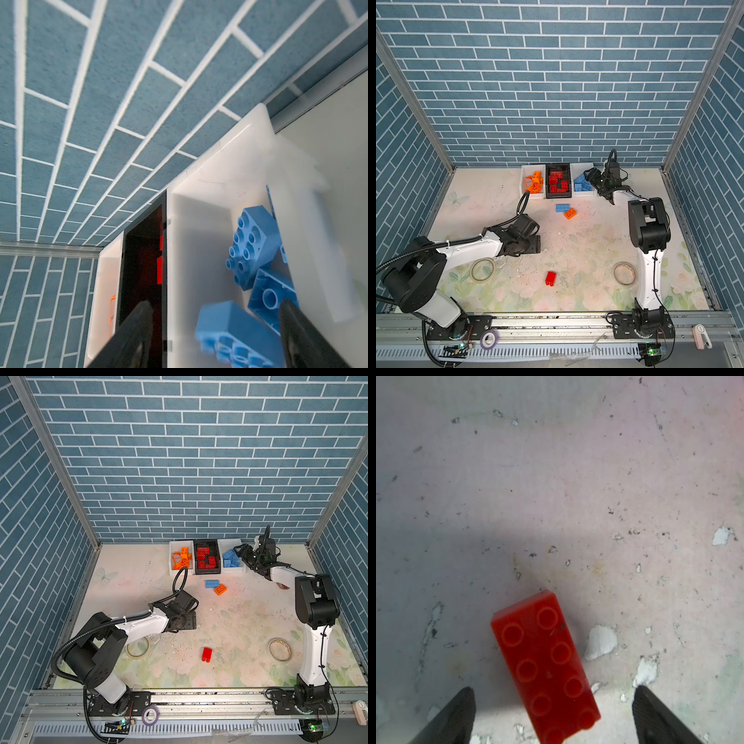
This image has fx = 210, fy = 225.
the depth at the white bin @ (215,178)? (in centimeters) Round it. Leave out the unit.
18

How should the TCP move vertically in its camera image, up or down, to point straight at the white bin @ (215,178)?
up

